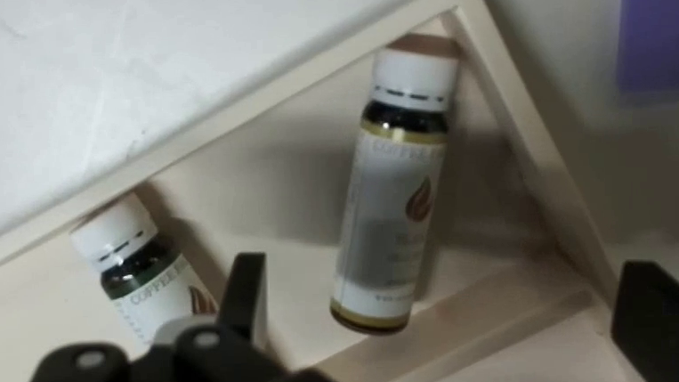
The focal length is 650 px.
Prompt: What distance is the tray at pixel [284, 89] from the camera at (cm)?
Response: roughly 16.7 cm

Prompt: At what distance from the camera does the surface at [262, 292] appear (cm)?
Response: roughly 14.0 cm

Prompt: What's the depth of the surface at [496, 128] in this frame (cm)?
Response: roughly 19.2 cm

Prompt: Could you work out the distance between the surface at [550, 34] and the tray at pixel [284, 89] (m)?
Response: roughly 0.078 m

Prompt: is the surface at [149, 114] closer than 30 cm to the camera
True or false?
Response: true

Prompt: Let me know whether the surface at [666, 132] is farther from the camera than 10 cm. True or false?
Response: true

